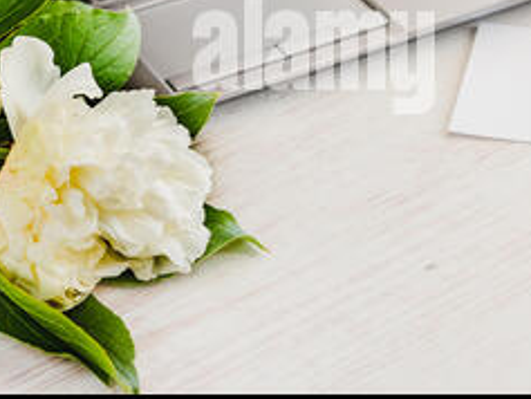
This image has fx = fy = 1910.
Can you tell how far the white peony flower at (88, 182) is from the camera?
66.4cm, roughly.
